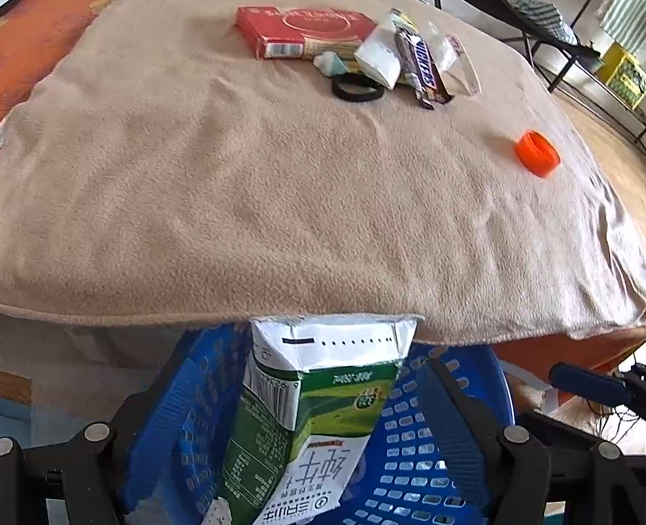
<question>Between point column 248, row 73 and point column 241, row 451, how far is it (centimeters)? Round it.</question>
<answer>Somewhere around 24 centimetres.</answer>
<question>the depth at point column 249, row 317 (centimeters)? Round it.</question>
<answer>I'd estimate 15 centimetres.</answer>
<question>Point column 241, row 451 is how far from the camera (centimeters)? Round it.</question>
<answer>Its depth is about 15 centimetres.</answer>
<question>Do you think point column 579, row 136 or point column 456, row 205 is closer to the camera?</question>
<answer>Point column 456, row 205, I think.</answer>
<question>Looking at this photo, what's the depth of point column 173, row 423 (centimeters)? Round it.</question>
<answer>Close to 8 centimetres.</answer>
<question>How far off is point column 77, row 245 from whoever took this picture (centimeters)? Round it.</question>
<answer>Close to 14 centimetres.</answer>
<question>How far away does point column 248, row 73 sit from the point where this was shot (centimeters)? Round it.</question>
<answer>I'd estimate 23 centimetres.</answer>
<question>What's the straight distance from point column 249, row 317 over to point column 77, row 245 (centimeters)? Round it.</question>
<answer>The distance is about 9 centimetres.</answer>
